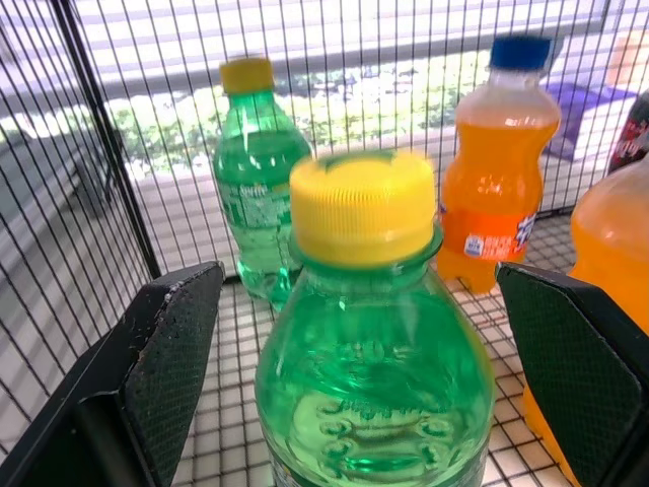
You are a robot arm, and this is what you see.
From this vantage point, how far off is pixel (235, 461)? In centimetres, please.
It's roughly 20.4cm from the lens.

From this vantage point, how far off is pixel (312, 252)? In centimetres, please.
It's roughly 8.3cm from the lens.

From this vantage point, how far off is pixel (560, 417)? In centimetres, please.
It's roughly 7.6cm from the lens.

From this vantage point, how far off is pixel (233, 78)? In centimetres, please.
It's roughly 23.1cm from the lens.

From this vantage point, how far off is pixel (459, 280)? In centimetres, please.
It's roughly 28.8cm from the lens.

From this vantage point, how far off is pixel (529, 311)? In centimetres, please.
It's roughly 8.7cm from the lens.

